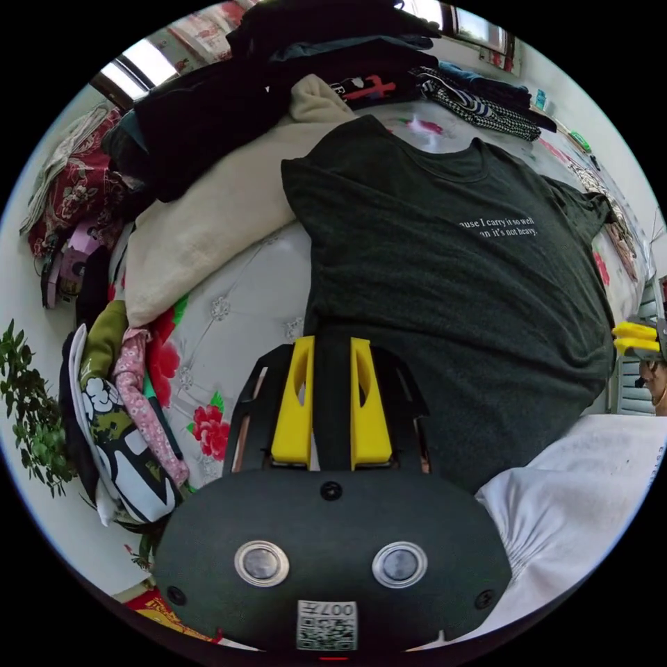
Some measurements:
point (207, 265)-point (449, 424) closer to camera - Point (449, 424)
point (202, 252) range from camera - 24.1cm
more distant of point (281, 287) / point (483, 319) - Point (281, 287)
